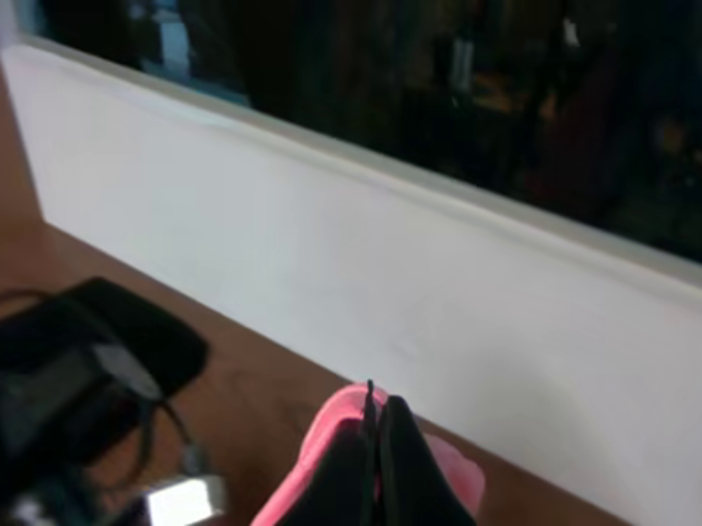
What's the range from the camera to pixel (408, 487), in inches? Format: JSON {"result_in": 2.4}
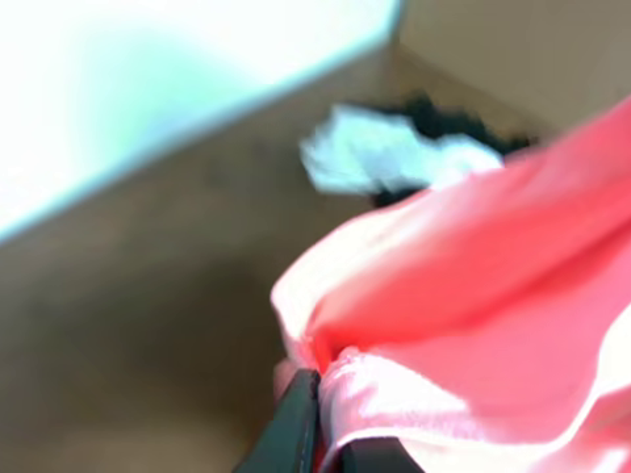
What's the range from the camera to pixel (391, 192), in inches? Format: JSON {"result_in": 22.1}
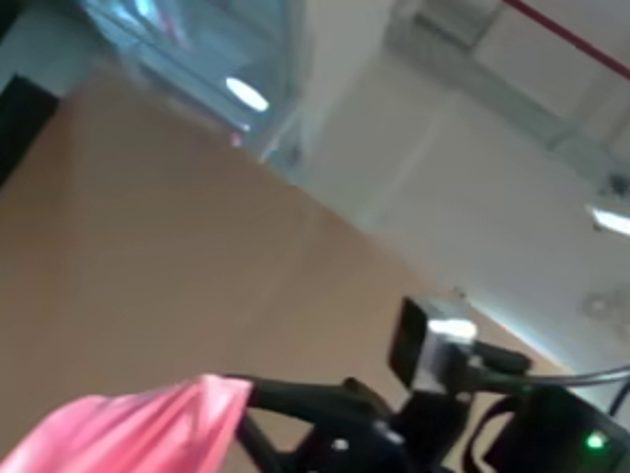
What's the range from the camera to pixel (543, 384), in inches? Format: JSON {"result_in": 15.2}
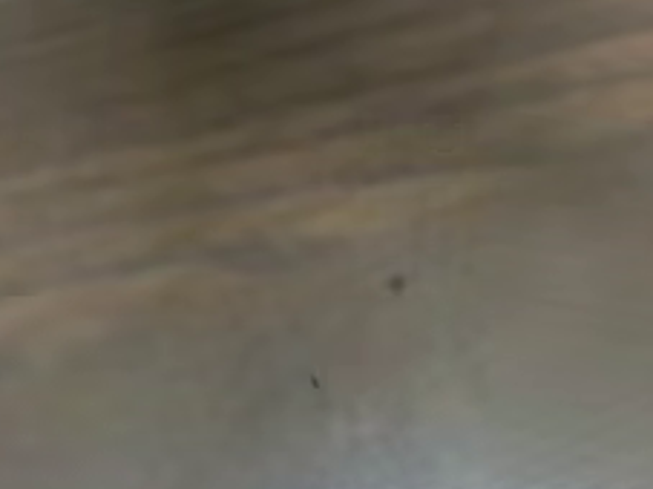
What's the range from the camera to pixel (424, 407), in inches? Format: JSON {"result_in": 11.0}
